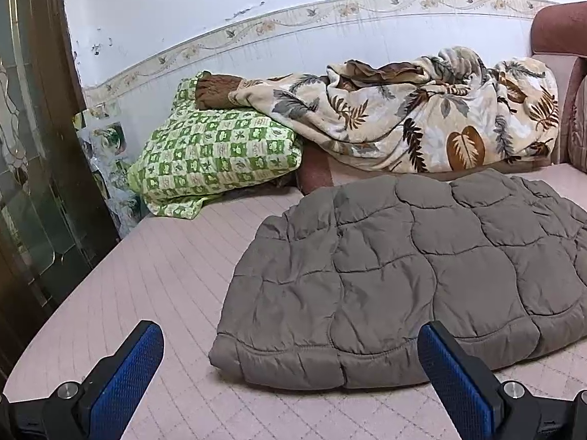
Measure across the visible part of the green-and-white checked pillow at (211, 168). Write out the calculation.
Real size ~ 35.8 cm
Endpoints: (180, 217), (249, 109)
Apparent size = sqrt((249 - 180)**2 + (217 - 109)**2) = 128 px
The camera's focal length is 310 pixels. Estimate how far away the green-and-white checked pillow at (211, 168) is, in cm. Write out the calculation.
Distance = focal length * real size / apparent size = 310 * 35.8 / 128 = 86.7 cm
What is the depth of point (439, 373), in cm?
8.8
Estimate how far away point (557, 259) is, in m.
0.253
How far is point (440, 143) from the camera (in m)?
0.726
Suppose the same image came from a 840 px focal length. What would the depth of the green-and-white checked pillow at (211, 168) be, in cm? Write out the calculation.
Distance = focal length * real size / apparent size = 840 * 35.8 / 128 = 234.9 cm
